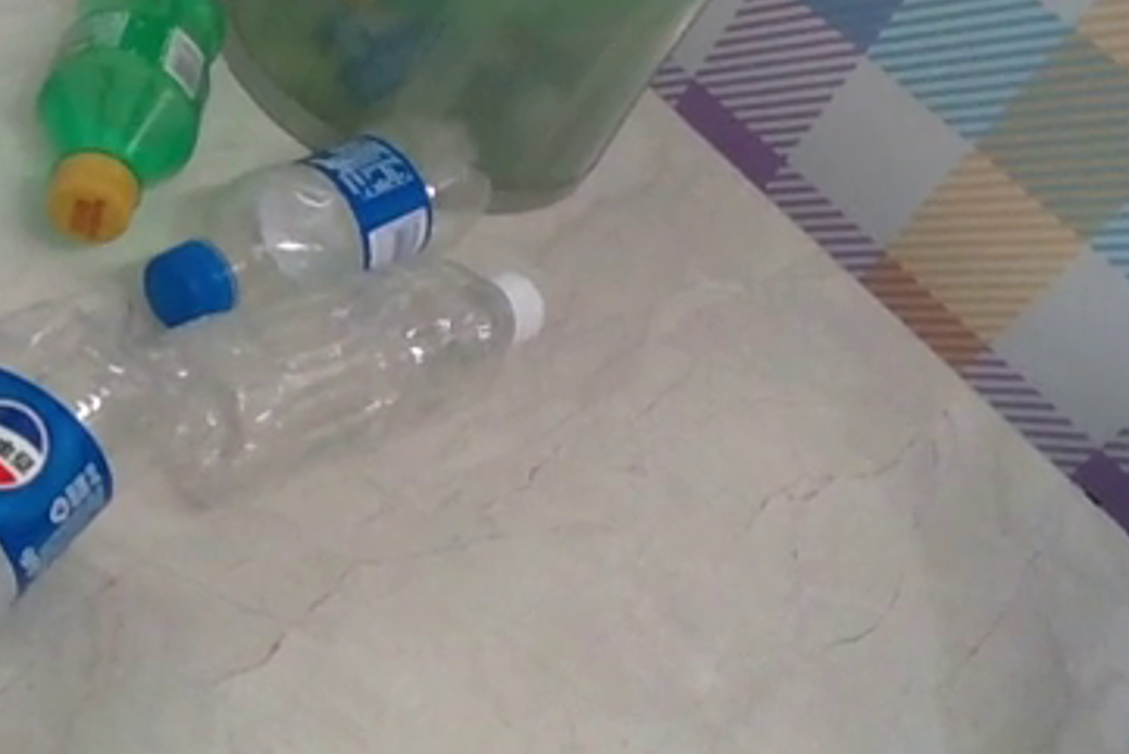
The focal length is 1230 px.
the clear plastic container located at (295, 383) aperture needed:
0.05 m.
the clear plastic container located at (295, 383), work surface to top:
0.06 m.
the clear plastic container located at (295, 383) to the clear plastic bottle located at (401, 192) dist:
0.12 m.
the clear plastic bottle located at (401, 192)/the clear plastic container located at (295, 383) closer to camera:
The clear plastic container.
